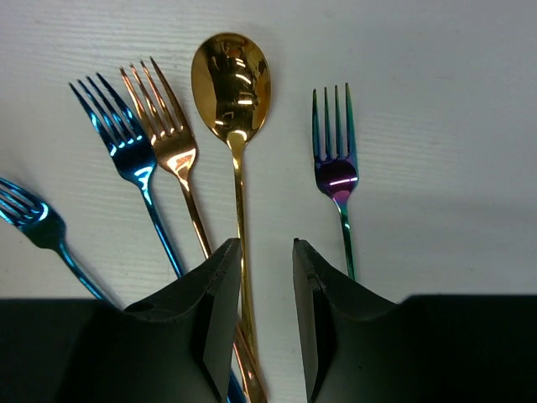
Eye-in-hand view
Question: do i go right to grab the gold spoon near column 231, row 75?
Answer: No

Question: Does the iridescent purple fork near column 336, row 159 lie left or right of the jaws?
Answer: Aligning the TCP with the iridescent purple fork near column 336, row 159 requires a shift to the right.

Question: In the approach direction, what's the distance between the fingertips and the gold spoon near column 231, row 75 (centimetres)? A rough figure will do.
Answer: In the gripper's forward direction, the gap from the tips to the gold spoon near column 231, row 75 measures 6 centimetres.

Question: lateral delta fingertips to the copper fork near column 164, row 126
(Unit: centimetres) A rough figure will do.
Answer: The left-right offset of the copper fork near column 164, row 126 with respect to the end effector is 5 centimetres left.

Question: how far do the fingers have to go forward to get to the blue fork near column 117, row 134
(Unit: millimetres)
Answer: To be level with the blue fork near column 117, row 134, the gripper must still advance 60 millimetres.

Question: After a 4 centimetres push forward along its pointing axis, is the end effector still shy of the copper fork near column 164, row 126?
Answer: Yes

